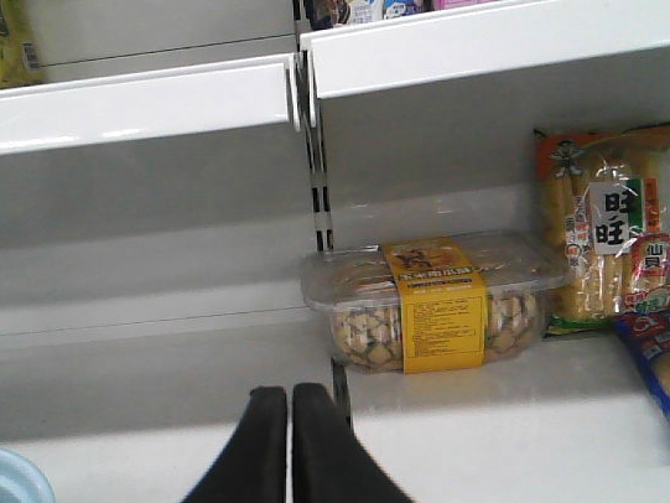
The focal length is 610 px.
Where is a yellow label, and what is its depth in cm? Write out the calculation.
Pixel: (441, 288)
Opposite edges: (401, 310), (486, 295)
Apparent span = sqrt((486 - 401)^2 + (310 - 295)^2) = 86 px
Real span ≈ 7.2 cm
Distance = focal length * real span / apparent span = 610 * 7.2 / 86 = 51.1 cm
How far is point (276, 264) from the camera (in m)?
0.694
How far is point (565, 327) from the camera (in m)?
0.598
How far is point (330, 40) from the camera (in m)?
0.281
